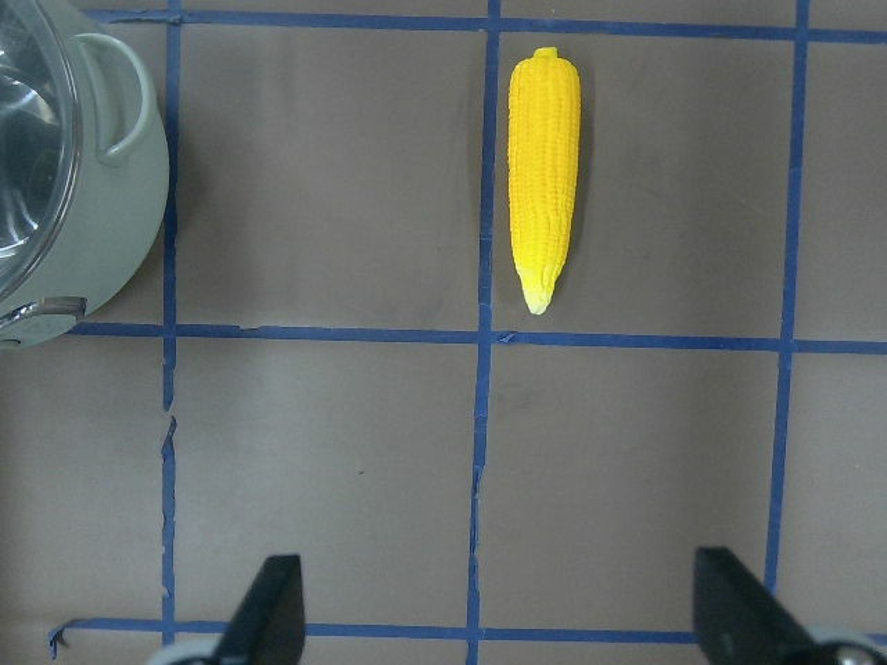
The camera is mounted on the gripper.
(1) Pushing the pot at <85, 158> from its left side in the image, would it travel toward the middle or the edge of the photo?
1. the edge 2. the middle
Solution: 2. the middle
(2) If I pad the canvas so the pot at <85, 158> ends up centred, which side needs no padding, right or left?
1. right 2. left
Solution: 1. right
